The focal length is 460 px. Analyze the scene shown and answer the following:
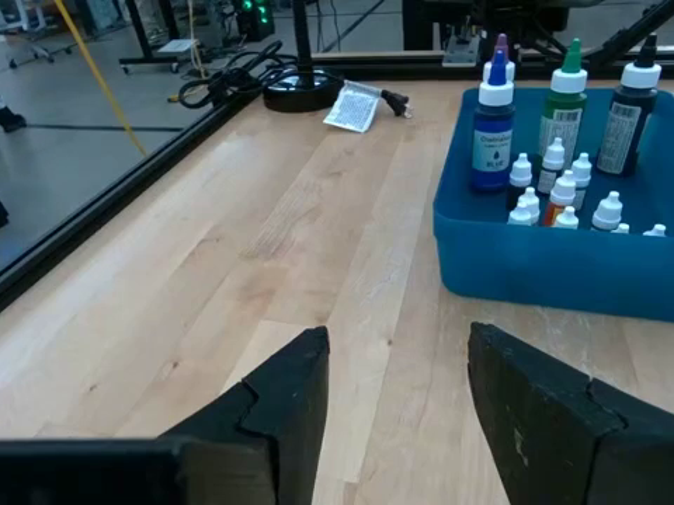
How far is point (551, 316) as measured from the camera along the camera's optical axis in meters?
0.306

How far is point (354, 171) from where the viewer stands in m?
0.501

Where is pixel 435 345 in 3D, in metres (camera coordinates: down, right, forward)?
(0.062, 0.065, 0.297)

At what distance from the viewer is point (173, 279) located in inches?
14.99

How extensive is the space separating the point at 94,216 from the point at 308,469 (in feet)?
1.464

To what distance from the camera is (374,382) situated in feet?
0.920

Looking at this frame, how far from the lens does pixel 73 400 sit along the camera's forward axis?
0.292 metres

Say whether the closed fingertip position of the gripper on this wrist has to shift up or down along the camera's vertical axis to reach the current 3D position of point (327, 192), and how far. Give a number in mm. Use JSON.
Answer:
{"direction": "up", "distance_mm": 81}

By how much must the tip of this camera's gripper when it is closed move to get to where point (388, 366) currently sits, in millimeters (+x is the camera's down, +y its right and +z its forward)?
(53, 19, 179)

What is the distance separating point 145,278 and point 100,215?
0.121 meters

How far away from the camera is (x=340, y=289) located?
0.352 meters

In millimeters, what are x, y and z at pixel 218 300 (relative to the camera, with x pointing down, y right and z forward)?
(38, -92, 355)

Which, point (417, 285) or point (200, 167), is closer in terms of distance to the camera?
point (417, 285)

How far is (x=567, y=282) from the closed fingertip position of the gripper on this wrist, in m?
0.227

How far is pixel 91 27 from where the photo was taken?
3.709 m

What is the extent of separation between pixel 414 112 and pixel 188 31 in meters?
3.351

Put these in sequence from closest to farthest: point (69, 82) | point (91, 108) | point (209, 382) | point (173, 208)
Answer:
point (209, 382) < point (173, 208) < point (91, 108) < point (69, 82)

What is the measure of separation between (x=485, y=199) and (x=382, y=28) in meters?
3.345

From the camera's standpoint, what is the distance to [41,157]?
2.422m

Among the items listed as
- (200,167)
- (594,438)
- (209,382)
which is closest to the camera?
(594,438)

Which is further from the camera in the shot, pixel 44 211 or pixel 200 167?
pixel 44 211

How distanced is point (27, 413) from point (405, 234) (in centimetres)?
30.1

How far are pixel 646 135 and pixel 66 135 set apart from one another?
2.936 metres

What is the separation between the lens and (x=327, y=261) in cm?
38.1

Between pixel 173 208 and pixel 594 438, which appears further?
pixel 173 208

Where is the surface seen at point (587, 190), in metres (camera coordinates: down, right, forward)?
(-0.060, 0.239, 0.424)

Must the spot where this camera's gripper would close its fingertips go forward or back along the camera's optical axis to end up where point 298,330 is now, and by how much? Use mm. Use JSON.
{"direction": "forward", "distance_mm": 213}
